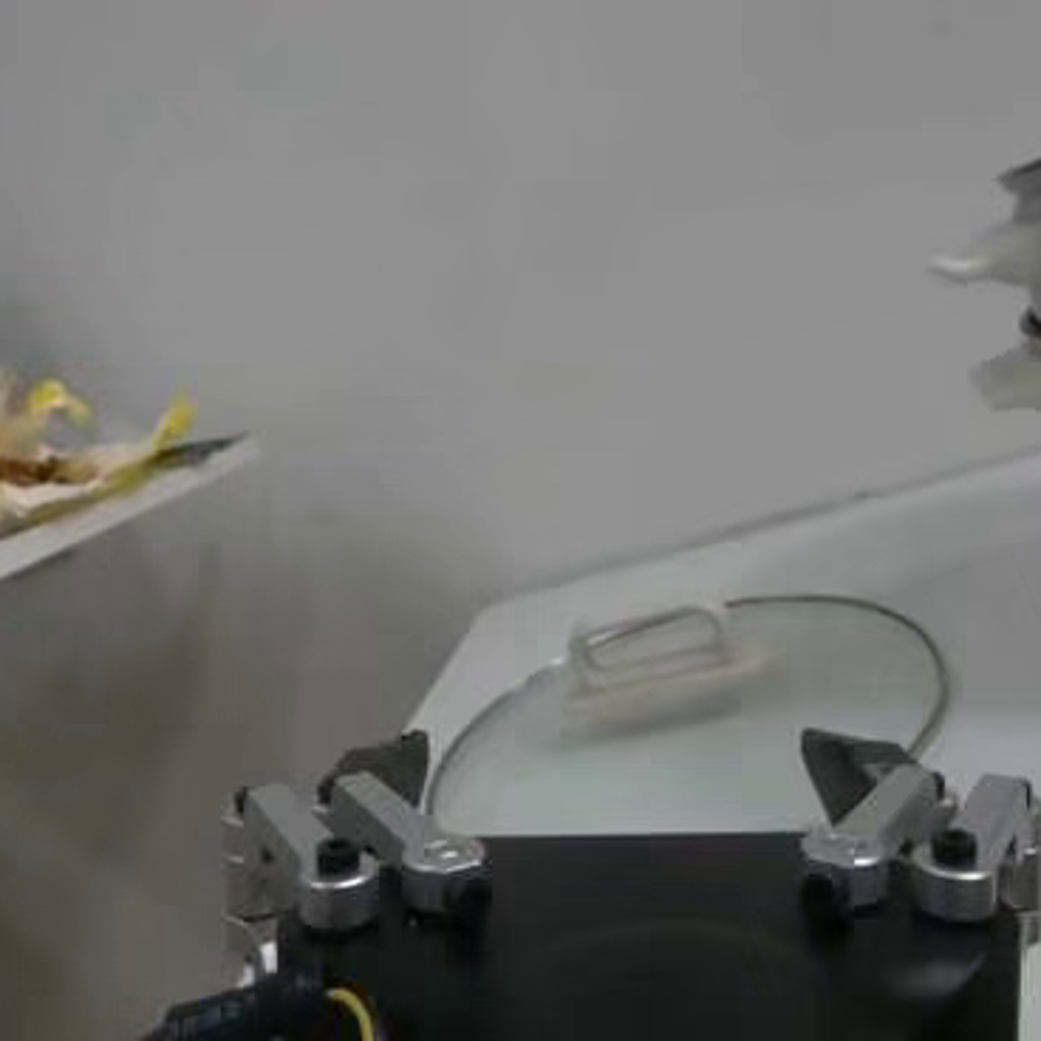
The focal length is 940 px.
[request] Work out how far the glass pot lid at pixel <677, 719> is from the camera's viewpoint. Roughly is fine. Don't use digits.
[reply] Fifty-two centimetres
